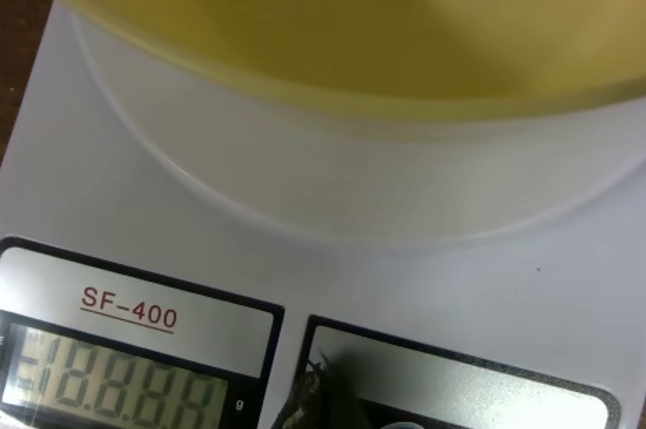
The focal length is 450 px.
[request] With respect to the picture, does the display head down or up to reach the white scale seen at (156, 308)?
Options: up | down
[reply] up
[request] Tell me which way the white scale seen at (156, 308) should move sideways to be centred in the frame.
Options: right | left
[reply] right
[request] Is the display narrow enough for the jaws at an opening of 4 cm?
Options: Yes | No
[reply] Yes
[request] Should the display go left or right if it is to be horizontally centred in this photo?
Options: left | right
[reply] right
